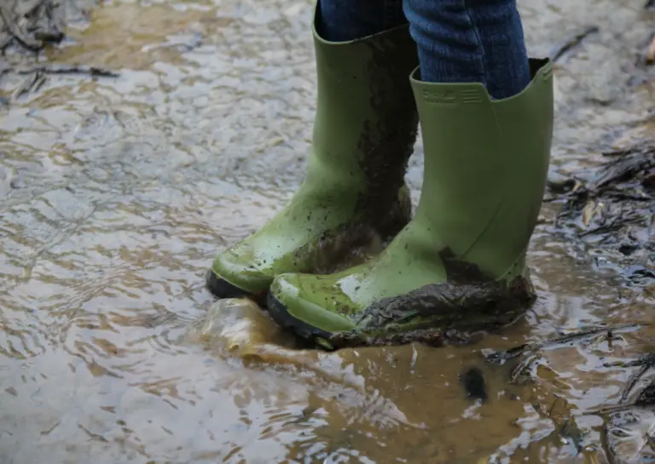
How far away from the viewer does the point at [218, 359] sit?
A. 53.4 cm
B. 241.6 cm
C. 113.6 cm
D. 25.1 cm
C.
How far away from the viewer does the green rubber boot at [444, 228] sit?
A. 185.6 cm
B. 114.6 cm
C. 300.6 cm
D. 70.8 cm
B.
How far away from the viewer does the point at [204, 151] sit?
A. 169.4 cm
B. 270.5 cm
A.
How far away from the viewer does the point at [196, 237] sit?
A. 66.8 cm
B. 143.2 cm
B.
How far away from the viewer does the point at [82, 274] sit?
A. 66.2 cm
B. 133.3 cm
B.
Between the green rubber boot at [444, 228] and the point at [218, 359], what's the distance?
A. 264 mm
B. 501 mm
A.
